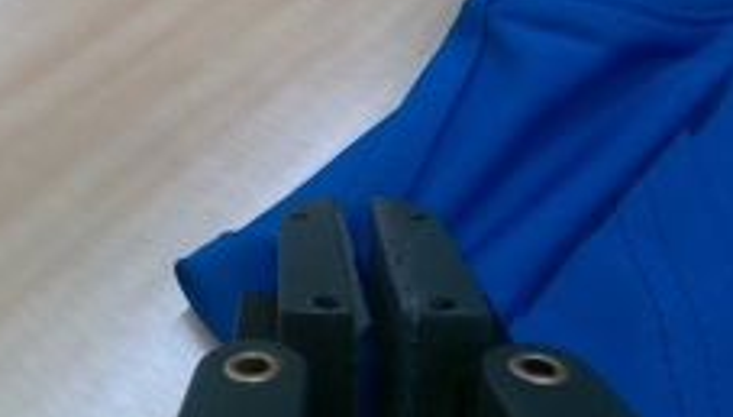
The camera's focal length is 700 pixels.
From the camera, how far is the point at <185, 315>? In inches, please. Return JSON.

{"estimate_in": 4.2}

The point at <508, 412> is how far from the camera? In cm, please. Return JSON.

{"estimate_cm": 6.6}

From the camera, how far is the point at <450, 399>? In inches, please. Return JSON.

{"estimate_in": 3.1}

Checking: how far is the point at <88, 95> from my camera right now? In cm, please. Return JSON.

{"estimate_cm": 13.5}

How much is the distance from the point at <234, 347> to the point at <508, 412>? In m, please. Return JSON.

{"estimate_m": 0.028}

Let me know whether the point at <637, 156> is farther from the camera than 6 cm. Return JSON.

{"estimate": true}

